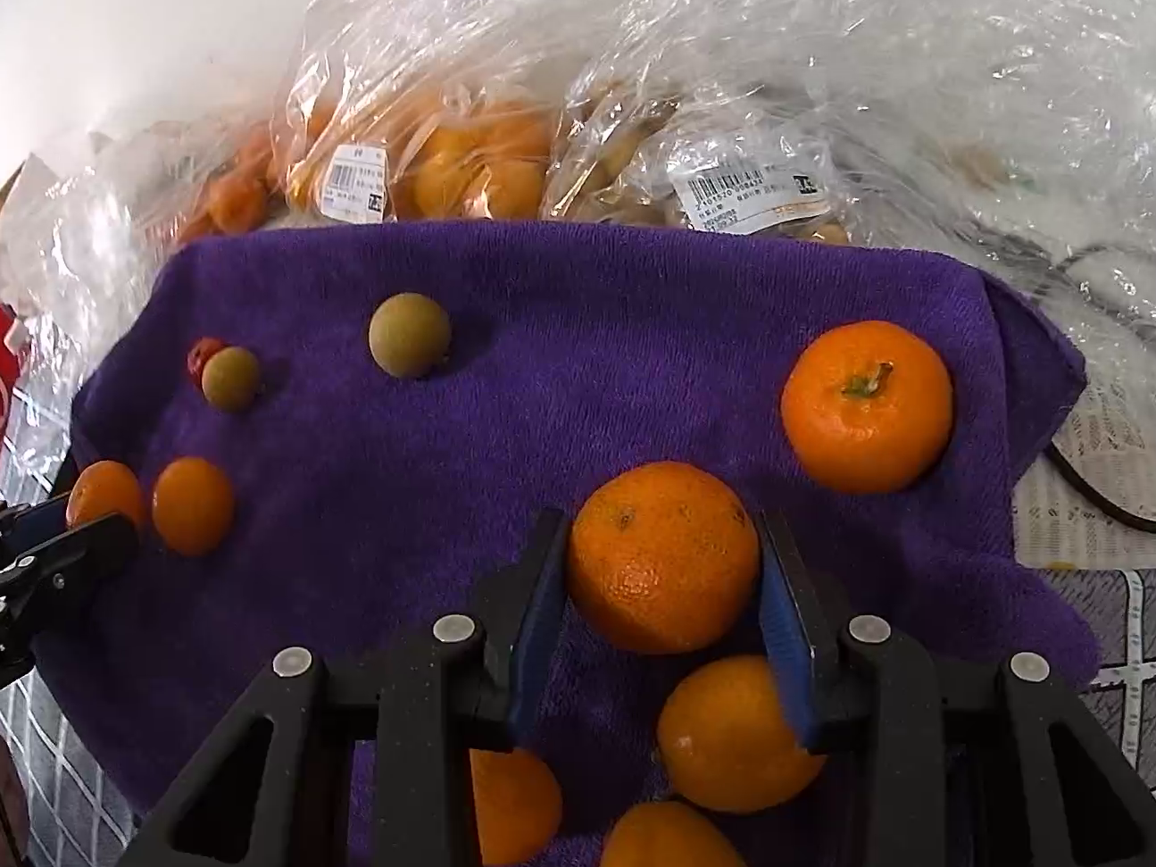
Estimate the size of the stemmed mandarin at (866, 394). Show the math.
Real span ≈ 4.0 cm
Edges: (866, 320), (866, 493)
Span in the image = 493 − 320 = 173 px
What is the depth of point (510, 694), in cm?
6.6
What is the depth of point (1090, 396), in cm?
14.5
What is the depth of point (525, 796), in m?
0.081
